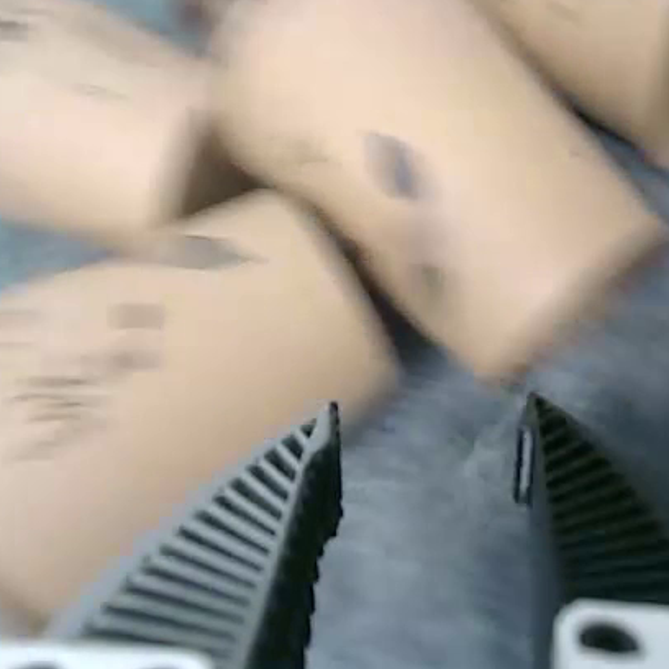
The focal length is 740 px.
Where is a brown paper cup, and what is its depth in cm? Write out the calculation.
Location: (376, 97)
Opposite edges: (338, 229), (524, 66)
Size in pixels = sqrt((524 - 338)^2 + (229 - 66)^2) = 247 px
True size ≈ 5.1 cm
Depth = focal length * true size / size in pixels = 740 * 5.1 / 247 = 15.3 cm
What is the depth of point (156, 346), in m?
0.13
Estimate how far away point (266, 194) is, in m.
0.16
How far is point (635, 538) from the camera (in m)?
0.09
